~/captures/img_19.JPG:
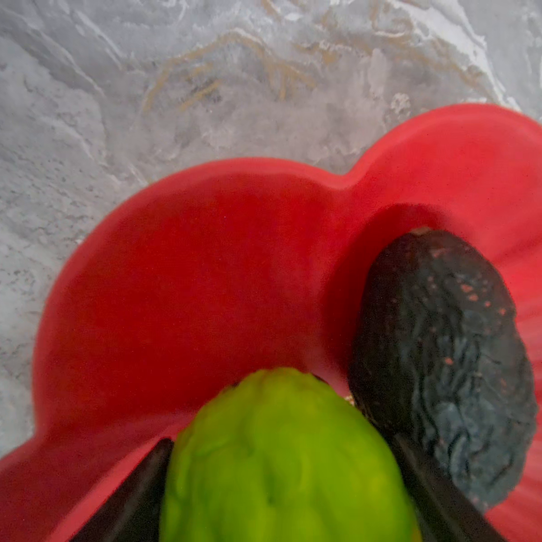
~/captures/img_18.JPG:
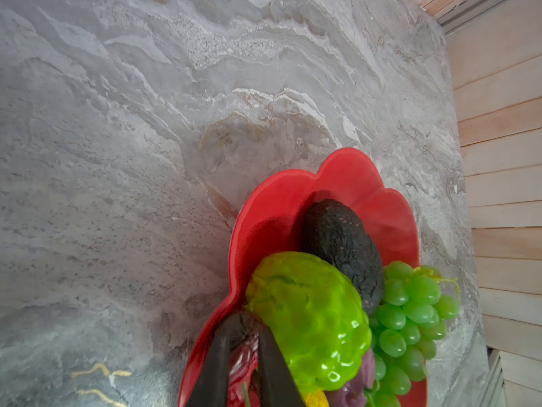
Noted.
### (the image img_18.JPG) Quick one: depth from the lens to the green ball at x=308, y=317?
116 mm or so.

